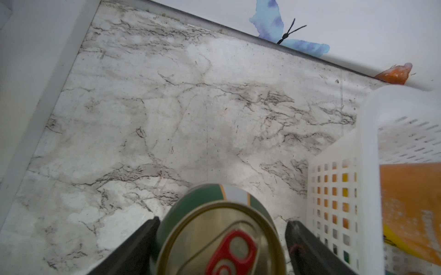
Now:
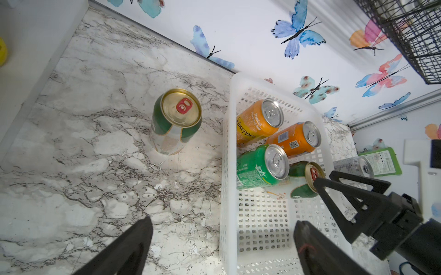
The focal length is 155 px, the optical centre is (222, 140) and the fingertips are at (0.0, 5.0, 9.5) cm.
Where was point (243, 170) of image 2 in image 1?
out of view
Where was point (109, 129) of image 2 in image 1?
[119, 204]
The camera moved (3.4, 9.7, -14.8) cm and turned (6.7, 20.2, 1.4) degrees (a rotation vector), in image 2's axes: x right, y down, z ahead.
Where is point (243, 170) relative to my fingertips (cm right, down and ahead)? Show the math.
In image 1: out of view, so can't triangulate
Depth by eye ≈ 26.0 cm
Right of the camera ≈ 3.6 cm
Down from the camera ≈ 4.7 cm
From the fingertips = (right, down, depth) − fingertips = (3.6, 4.7, 26.0) − (0.0, 5.0, 9.5) = (3.6, -0.3, 16.5) cm
If I closed now, would that point be between the fingertips? no
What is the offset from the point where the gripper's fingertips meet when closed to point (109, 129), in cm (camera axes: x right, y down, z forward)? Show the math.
In image 1: (119, 204)
Lens distortion: small
Without the rotation = (119, 204) rotated by (-6.7, -20.2, -1.4) degrees = (-2, 265)
Shift in y = 265 − 129 = 136 px
Pixels from centre = 265 − 140 = 125 px
Depth = (focal length × move down − pixels from centre × move ahead) ÷ shift = (155 × 9.7 − 125 × (-14.8)) ÷ 136 = (1503.5 − (-1850)) ÷ 136 = 3353.5 ÷ 136 = 24.7 cm
Right of the camera ≈ -18.2 cm
Down from the camera ≈ -1.6 cm
From the fingertips = (right, down, depth) − fingertips = (-18.2, -1.6, 24.7) − (0.0, 5.0, 9.5) = (-18.2, -6.6, 15.2) cm
If I closed now, would that point be between the fingertips? no
